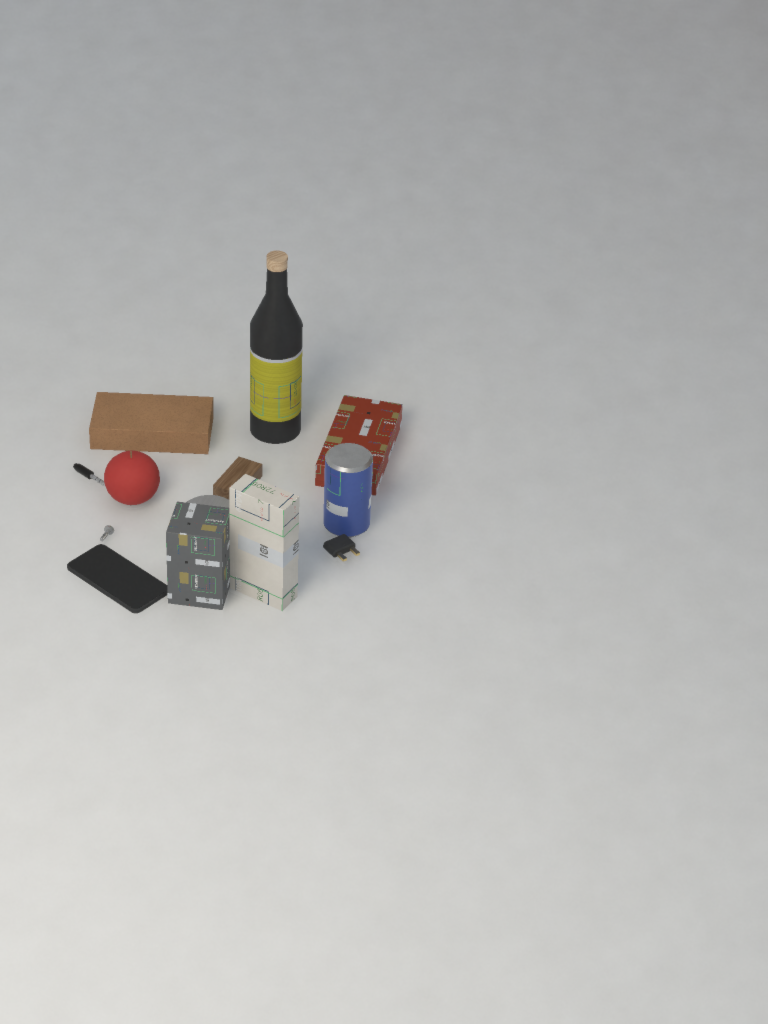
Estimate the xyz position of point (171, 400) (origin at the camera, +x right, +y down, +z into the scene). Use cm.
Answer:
(-31.5, -16.5, 325.5)

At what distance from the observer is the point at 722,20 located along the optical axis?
14.505ft

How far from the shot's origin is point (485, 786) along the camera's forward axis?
2.71m

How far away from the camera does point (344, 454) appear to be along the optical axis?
3.03 meters

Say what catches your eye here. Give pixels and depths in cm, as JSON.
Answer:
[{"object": "box", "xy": [198, 555], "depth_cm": 289.4}]

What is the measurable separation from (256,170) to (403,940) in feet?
5.79

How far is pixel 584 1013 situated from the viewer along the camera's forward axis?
243.9cm

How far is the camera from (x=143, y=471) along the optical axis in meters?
3.08

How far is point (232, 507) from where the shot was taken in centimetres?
289.4

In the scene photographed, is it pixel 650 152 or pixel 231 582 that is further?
pixel 650 152

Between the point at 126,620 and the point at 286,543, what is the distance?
24.2 cm

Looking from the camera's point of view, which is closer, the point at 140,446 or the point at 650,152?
the point at 140,446

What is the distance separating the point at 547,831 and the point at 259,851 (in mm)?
349

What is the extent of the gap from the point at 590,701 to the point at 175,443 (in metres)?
0.76

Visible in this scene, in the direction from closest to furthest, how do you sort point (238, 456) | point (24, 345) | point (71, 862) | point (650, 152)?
point (71, 862) < point (238, 456) < point (24, 345) < point (650, 152)

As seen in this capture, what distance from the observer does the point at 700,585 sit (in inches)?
119.22

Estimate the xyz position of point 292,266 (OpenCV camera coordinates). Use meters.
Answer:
(-0.151, -0.406, 3.632)

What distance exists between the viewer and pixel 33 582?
9.771 ft
